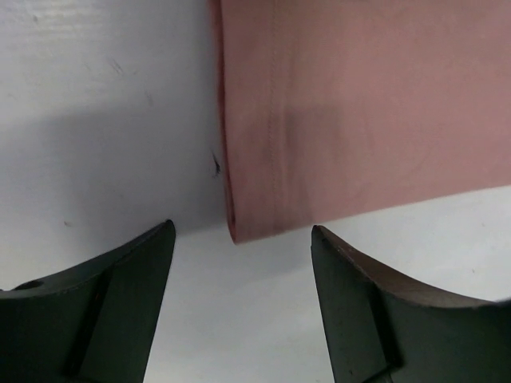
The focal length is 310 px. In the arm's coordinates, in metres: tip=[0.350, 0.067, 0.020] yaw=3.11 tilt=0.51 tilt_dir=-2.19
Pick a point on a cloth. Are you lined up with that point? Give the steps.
Cloth: pixel (368, 105)
Going straight down, the gripper lands at: (241, 230)
Error right in the image: about 0.066 m
Error up in the image: about 0.053 m
Image right, in the arm's axes = (cos(yaw), sin(yaw)) = (cos(3.11), sin(3.11)) = (-1.000, 0.032)
Image up, in the arm's axes = (-sin(yaw), cos(yaw)) = (-0.032, -1.000)
Move = error right * image right + error up * image up = 0.066 * (-1.000, 0.032) + 0.053 * (-0.032, -1.000) = (-0.068, -0.051) m
Goal = tip + move = (0.350, 0.067) + (-0.068, -0.051) = (0.282, 0.016) m
Length of the move = sqrt((-0.068)^2 + (-0.051)^2) = 0.085 m
Lined up (within 0.02 m)? 0.085 >= 0.02, so no
